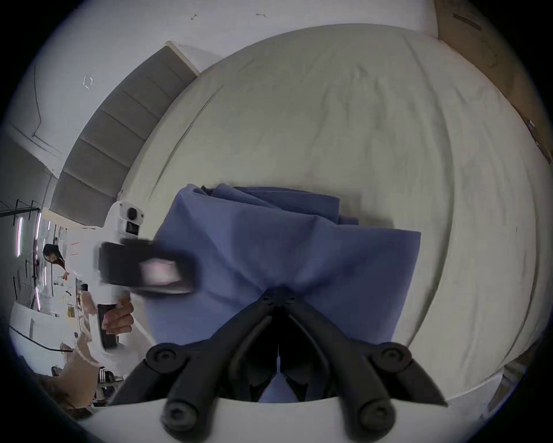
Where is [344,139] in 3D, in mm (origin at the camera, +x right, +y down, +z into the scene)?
(71, -86, 147)

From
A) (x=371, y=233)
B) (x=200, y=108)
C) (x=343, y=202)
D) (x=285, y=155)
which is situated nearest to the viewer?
(x=371, y=233)

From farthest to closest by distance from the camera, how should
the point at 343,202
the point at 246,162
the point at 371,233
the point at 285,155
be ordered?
the point at 246,162
the point at 285,155
the point at 343,202
the point at 371,233

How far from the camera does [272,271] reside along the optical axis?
0.401ft

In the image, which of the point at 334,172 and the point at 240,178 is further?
the point at 240,178

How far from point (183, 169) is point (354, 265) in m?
0.300

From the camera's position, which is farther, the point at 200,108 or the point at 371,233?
the point at 200,108

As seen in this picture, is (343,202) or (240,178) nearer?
(343,202)

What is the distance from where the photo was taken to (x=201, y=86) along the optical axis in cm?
47.1

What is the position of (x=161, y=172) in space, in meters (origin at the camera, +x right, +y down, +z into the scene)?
(-0.264, -0.114, 0.306)

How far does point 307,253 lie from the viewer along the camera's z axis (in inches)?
4.50

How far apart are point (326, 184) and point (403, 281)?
0.337 feet

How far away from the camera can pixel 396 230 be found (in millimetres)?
94

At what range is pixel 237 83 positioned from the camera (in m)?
0.309

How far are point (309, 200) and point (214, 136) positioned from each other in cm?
22.0

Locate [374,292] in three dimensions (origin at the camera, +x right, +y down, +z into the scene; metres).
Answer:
(0.066, 0.048, 0.091)

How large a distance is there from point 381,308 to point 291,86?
315mm

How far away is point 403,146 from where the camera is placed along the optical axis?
11.8cm

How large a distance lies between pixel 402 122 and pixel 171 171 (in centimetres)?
38.7

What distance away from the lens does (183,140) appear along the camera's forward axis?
30.6cm

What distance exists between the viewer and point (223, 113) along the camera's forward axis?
26.6 cm

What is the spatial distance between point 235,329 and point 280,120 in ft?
0.744

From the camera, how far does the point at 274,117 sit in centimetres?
19.9
